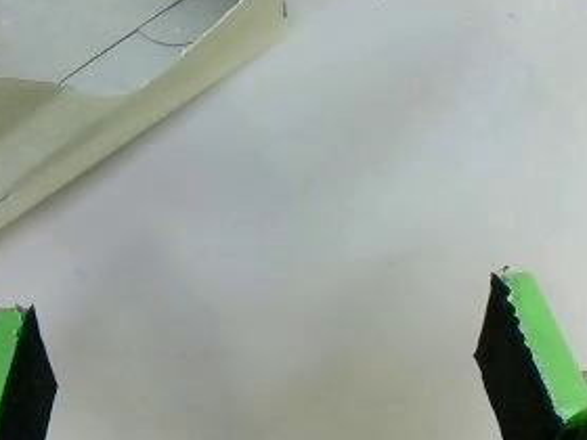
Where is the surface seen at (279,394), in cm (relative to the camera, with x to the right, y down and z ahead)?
(-0.4, 5.8, 24.7)

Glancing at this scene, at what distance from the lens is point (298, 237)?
24.3 cm

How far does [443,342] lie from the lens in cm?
24.3

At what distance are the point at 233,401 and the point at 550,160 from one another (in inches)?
5.10

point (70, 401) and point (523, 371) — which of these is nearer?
point (523, 371)

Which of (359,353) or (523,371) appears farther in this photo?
(359,353)

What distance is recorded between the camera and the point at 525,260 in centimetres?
24.0

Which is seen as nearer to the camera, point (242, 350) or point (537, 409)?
point (537, 409)

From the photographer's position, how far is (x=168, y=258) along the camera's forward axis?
24.6 cm

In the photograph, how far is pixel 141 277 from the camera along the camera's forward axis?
24.7cm

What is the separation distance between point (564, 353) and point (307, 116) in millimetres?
145

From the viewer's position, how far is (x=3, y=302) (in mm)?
250

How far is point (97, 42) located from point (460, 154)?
0.125 meters

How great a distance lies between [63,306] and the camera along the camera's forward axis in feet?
0.817

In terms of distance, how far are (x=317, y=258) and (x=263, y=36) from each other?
7.2 centimetres

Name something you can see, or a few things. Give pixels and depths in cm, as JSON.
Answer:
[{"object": "carrier", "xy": [53, 7], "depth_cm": 24.2}]

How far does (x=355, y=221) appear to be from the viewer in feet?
0.795

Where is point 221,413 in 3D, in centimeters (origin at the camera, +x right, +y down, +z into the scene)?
(-2.3, 6.5, 24.9)
